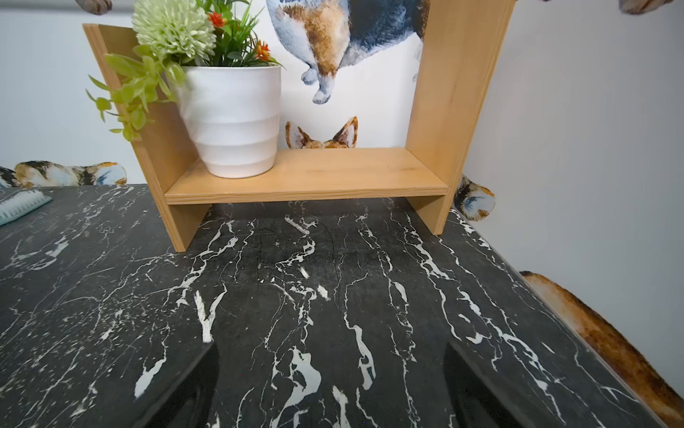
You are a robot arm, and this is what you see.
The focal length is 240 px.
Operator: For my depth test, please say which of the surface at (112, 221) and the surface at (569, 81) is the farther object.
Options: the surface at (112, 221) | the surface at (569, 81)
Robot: the surface at (112, 221)
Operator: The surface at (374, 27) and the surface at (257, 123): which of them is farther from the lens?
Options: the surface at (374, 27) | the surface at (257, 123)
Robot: the surface at (374, 27)
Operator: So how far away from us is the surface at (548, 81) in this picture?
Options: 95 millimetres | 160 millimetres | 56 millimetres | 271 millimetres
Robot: 271 millimetres
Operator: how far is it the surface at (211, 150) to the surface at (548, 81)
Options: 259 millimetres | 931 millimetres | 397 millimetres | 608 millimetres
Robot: 397 millimetres
